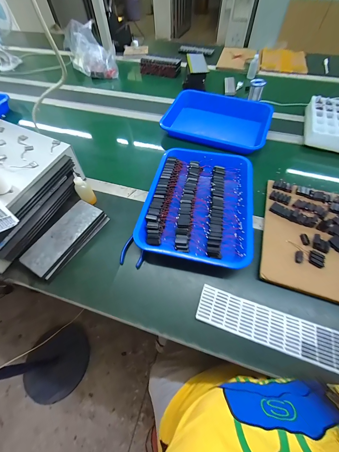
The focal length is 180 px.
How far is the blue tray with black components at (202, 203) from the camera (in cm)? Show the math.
Edges: (132, 233), (254, 233)
True span ≈ 32.5 cm
Span in pixels = 254 - 132 = 122 px
Distance = focal length × true span / span in pixels = 180 × 32.5 / 122 = 48.0 cm
